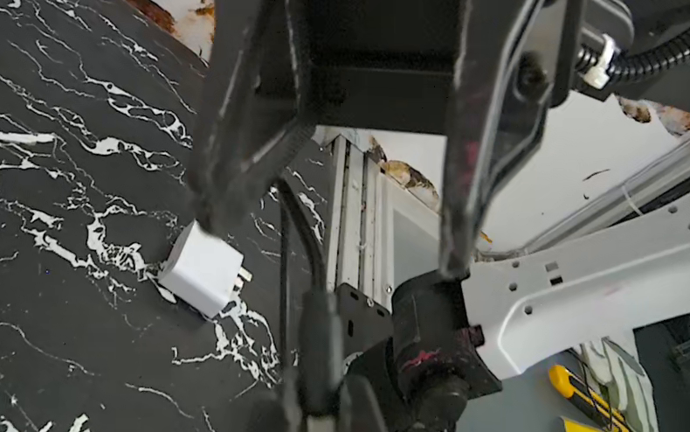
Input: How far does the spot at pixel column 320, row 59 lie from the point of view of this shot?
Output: Approximately 15.9 centimetres.
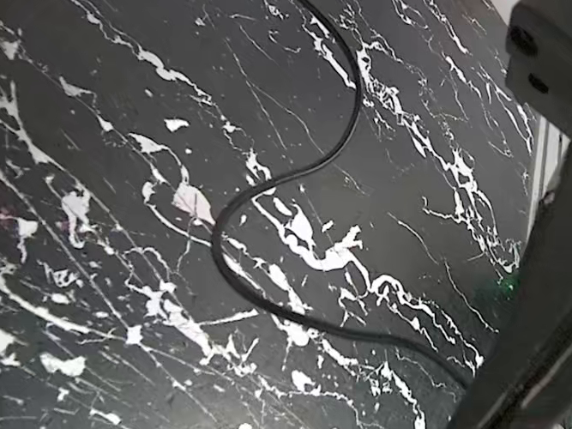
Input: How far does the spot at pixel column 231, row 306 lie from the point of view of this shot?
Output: Approximately 28.2 centimetres.
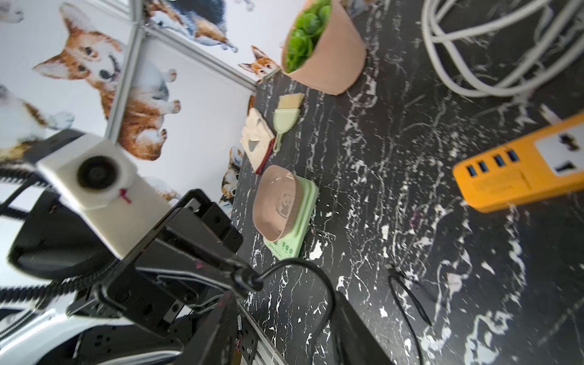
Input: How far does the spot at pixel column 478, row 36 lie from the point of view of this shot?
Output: Approximately 25.9 centimetres.
